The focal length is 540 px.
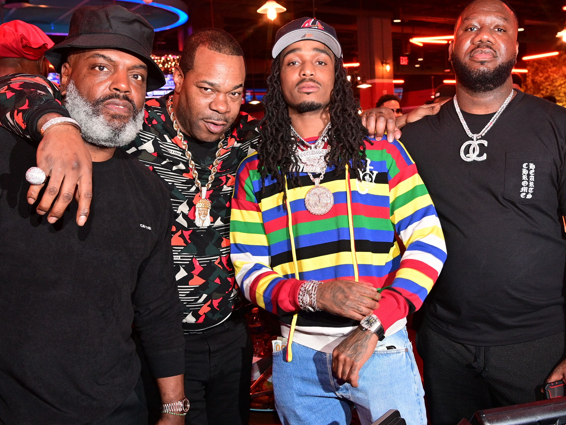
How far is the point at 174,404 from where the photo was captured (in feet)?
6.12

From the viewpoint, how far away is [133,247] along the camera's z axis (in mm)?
1673

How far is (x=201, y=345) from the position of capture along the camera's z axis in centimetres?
211

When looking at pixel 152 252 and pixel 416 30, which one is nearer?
pixel 152 252

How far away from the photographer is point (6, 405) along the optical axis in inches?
56.2

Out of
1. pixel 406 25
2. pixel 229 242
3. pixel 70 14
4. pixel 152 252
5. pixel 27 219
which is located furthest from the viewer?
pixel 406 25

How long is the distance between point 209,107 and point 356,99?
0.58 meters

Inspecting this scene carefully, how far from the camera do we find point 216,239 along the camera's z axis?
2.12 meters

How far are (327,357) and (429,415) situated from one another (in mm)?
839

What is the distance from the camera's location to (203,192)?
6.97 feet

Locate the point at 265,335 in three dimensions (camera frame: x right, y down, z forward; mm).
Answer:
(-110, 772, 3365)

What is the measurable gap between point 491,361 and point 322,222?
0.81 meters

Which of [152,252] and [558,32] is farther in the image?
[558,32]

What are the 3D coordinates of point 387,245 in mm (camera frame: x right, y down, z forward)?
(366, 118, 1914)

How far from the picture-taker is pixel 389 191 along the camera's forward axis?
1934mm

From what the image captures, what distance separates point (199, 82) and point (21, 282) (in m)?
1.08

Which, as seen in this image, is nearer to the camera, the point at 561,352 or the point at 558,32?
the point at 561,352

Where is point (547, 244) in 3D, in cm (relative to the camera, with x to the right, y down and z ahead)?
(96, 12, 201)

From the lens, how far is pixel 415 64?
22.8 m

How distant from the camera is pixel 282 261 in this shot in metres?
1.96

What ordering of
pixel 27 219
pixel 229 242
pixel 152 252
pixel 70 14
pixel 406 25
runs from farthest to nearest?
pixel 406 25 → pixel 70 14 → pixel 229 242 → pixel 152 252 → pixel 27 219

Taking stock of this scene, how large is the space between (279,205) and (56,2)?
10965 mm

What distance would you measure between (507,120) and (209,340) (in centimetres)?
141
